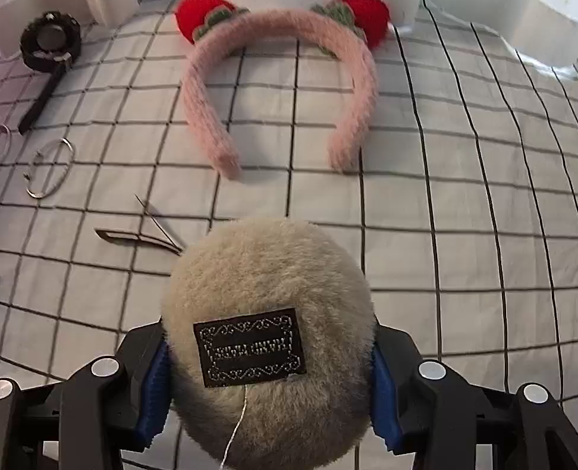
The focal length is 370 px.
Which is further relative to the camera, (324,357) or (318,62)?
(318,62)

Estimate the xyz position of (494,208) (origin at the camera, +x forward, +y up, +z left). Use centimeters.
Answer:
(22.8, 1.7, -14.5)

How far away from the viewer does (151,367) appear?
77 millimetres

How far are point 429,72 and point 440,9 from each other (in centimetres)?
11.6

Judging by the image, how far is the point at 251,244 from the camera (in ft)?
0.300

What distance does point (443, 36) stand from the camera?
30.4 centimetres

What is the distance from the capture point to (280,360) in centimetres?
8.1

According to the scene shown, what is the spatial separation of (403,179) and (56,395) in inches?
8.94

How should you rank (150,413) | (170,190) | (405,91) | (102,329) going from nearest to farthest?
(150,413)
(102,329)
(170,190)
(405,91)

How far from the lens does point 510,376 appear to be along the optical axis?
18.3 centimetres

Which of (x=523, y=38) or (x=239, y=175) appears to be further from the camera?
(x=523, y=38)

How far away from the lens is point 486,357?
0.621 feet

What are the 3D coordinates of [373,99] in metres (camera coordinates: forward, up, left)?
(0.236, 0.093, -0.059)

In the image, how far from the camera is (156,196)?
9.21 inches

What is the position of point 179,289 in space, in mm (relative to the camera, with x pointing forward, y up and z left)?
(90, -14, 28)

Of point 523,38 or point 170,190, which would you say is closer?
point 170,190

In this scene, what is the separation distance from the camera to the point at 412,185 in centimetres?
23.5

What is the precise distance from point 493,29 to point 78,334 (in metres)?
0.468

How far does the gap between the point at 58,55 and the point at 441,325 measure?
1.404 ft

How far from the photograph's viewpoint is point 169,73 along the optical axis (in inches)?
11.06

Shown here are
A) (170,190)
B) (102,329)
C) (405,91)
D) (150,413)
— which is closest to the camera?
(150,413)

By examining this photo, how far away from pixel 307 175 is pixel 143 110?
0.144 meters

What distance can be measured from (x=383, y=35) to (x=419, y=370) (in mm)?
293
